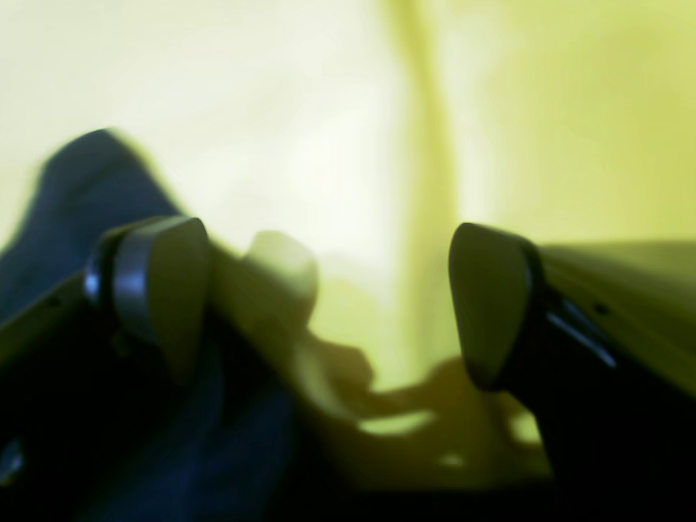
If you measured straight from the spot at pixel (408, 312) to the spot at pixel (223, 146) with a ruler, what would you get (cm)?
9.2
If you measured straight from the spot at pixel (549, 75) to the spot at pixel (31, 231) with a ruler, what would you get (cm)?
18.1
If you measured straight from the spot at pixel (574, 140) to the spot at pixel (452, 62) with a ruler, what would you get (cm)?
4.4
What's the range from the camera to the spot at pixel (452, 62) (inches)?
5.1
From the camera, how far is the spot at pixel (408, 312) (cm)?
12.2
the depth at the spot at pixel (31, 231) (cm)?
13.6
